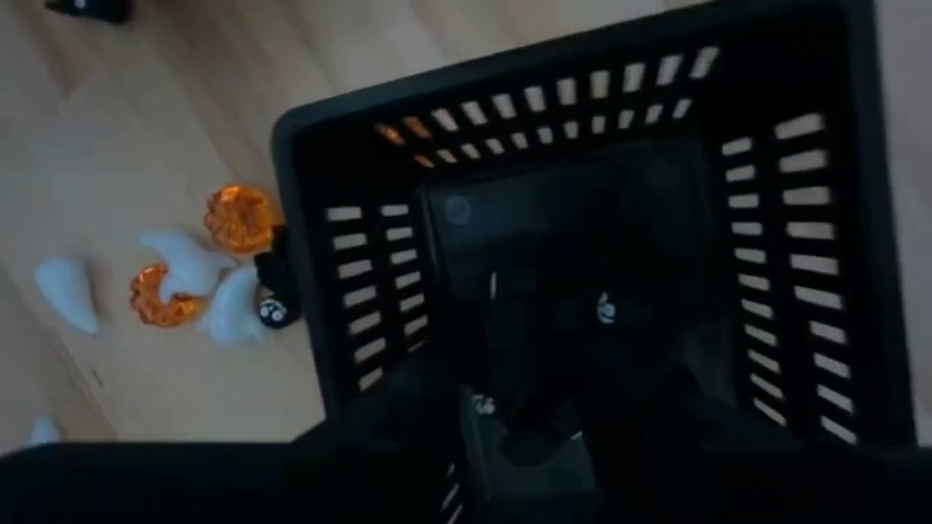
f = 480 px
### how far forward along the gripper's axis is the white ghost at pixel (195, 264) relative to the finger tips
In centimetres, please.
6.2

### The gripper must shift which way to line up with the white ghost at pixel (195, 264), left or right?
left

